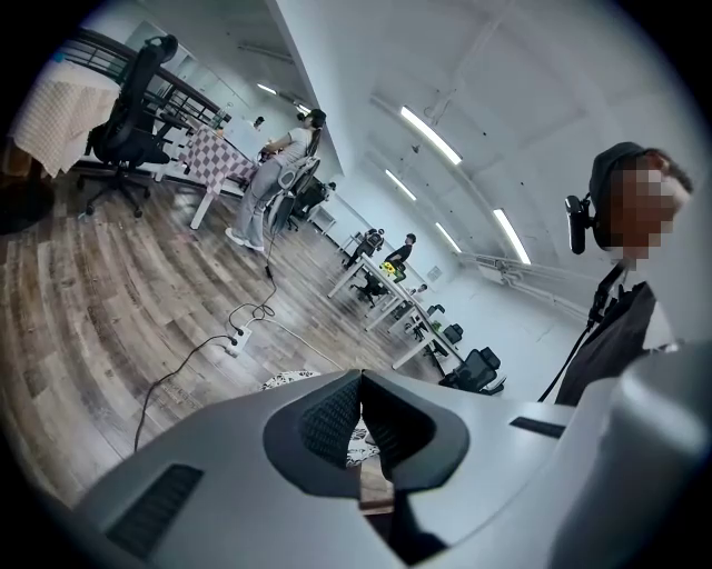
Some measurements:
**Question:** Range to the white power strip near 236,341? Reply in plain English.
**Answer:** From the look of it, the white power strip near 236,341 is 2.6 ft from the camera.

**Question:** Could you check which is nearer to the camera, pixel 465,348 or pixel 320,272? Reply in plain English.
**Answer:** Looking at pixel 465,348 and pixel 320,272, the camera sits closer to pixel 320,272.

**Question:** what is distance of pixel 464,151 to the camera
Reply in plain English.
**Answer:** The depth of pixel 464,151 is 7.9 ft.

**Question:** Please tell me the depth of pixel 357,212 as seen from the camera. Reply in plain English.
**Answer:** From the viewpoint of this photo, pixel 357,212 is 16.5 ft away.

